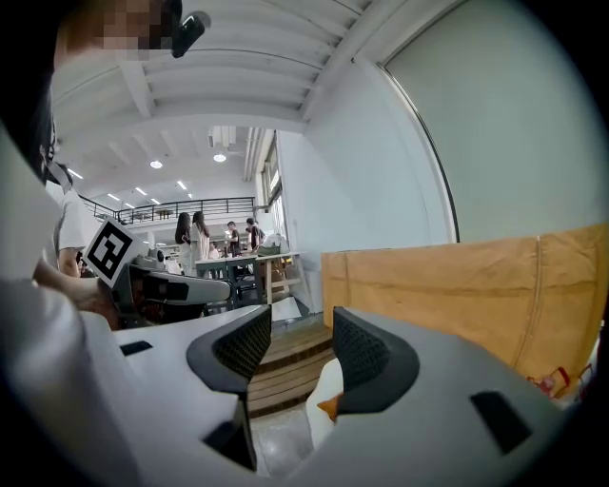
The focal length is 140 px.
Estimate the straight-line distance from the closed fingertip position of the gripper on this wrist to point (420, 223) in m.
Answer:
0.921

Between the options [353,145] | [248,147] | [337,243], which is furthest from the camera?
[248,147]

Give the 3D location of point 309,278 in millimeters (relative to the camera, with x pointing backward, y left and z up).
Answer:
(-1640, -114, -471)

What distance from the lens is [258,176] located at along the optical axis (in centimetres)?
601.6

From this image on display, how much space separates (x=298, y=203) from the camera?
2.215 metres

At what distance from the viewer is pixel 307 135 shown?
1.725 metres

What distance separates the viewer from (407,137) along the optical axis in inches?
25.33

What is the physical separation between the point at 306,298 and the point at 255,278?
72.1cm

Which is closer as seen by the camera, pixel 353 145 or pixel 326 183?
pixel 353 145

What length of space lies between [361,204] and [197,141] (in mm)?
6340

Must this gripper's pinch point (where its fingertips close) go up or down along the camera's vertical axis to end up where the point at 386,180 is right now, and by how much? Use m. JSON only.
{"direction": "up", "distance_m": 0.451}

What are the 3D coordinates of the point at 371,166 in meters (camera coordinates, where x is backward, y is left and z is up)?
(-0.949, -0.540, 0.538)

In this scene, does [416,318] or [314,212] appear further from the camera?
[314,212]

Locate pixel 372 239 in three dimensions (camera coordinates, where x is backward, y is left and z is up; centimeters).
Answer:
(-102.6, -55.5, -0.8)

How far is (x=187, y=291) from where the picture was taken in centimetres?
12.7

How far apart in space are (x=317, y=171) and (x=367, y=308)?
1.533 meters

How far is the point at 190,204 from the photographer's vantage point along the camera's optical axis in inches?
222.77

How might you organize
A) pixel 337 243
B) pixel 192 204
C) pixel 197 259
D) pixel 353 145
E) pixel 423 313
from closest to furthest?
pixel 423 313
pixel 353 145
pixel 337 243
pixel 197 259
pixel 192 204

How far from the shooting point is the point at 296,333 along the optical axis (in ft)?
4.475

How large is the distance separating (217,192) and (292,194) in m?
5.271

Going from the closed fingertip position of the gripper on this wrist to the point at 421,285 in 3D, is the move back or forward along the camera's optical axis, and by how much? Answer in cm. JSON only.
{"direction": "forward", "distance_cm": 52.7}

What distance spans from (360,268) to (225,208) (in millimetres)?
6690

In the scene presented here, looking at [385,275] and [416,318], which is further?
[385,275]

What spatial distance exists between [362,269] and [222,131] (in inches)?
233.13

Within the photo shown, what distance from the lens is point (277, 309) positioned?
183.0cm

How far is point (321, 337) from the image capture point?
48.88 inches

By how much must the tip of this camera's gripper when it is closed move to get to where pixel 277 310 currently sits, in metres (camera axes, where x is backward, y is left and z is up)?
(-1.706, 0.301, -0.934)
